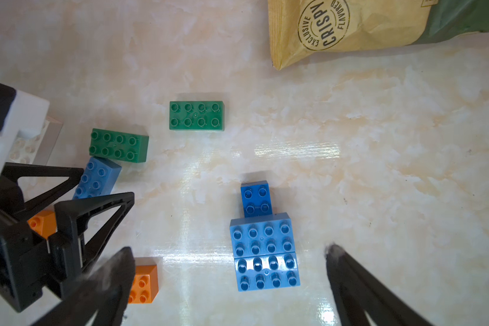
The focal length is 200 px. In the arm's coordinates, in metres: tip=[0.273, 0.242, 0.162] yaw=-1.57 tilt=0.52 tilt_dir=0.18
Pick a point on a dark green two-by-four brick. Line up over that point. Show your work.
Dark green two-by-four brick: at (115, 145)
Where the gripper would land: (240, 199)
Offset right in the image ≈ -0.152 m
Offset up in the image ≈ 0.056 m
Image right, in the arm's axes = (cos(yaw), sin(yaw)) = (cos(-1.57), sin(-1.57)) = (0.001, -1.000)
Image up, in the arm's axes = (-sin(yaw), cos(yaw)) = (1.000, 0.001)
Move = offset right × image right + offset up × image up = -0.152 × (0.001, -1.000) + 0.056 × (1.000, 0.001) = (0.056, 0.152) m
New position = tip + move = (0.273, 0.242) + (0.056, 0.152) = (0.329, 0.394) m
Length of the move = √(0.056² + 0.152²) = 0.162 m
Lined up before moving (within 0.02 m)? 0.162 ≥ 0.02, so no
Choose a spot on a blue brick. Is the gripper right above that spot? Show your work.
Blue brick: at (101, 172)
Where the gripper would land: (240, 199)
Offset right in the image ≈ -0.160 m
Offset up in the image ≈ 0.027 m
Image right, in the arm's axes = (cos(yaw), sin(yaw)) = (cos(-1.57), sin(-1.57)) = (0.001, -1.000)
Image up, in the arm's axes = (-sin(yaw), cos(yaw)) = (1.000, 0.001)
Move = offset right × image right + offset up × image up = -0.160 × (0.001, -1.000) + 0.027 × (1.000, 0.001) = (0.027, 0.160) m
New position = tip + move = (0.273, 0.242) + (0.027, 0.160) = (0.300, 0.402) m
Length of the move = √(0.027² + 0.160²) = 0.162 m
Lined up (within 0.02 m)? 0.162 ≥ 0.02, so no
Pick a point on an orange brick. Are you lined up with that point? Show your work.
Orange brick: at (144, 285)
Where the gripper would land: (240, 199)
Offset right in the image ≈ -0.111 m
Offset up in the image ≈ -0.095 m
Image right, in the arm's axes = (cos(yaw), sin(yaw)) = (cos(-1.57), sin(-1.57)) = (0.001, -1.000)
Image up, in the arm's axes = (-sin(yaw), cos(yaw)) = (1.000, 0.001)
Move = offset right × image right + offset up × image up = -0.111 × (0.001, -1.000) + (-0.095) × (1.000, 0.001) = (-0.095, 0.111) m
New position = tip + move = (0.273, 0.242) + (-0.095, 0.111) = (0.178, 0.353) m
Length of the move = √((-0.095)² + 0.111²) = 0.146 m
Lined up (within 0.02 m)? 0.146 ≥ 0.02, so no
